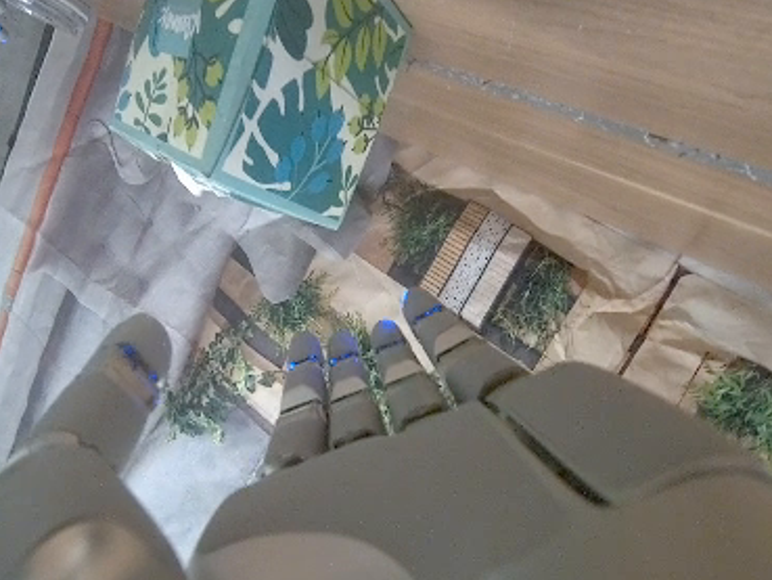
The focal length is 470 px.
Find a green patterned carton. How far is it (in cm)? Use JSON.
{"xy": [273, 32], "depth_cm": 22.2}
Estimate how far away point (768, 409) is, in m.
0.454
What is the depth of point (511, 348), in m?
0.549
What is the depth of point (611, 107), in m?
0.268
